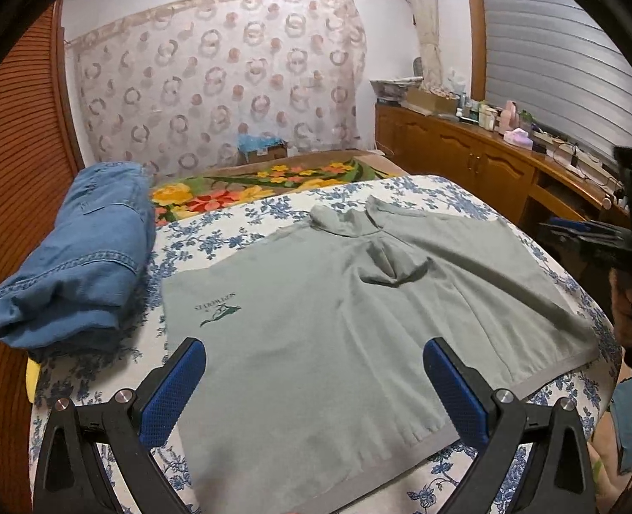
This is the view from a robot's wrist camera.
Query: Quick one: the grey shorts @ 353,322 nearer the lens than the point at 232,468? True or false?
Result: false
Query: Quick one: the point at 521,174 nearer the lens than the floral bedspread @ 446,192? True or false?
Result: false
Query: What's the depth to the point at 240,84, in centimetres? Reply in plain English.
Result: In this image, the depth of the point at 240,84 is roughly 157.0 centimetres.
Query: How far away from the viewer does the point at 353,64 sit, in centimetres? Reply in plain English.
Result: The point at 353,64 lies at roughly 168.8 centimetres from the camera.
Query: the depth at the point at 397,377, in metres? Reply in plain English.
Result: The estimated depth of the point at 397,377 from the camera is 0.173 metres.
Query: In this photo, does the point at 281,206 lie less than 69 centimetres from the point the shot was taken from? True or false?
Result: true
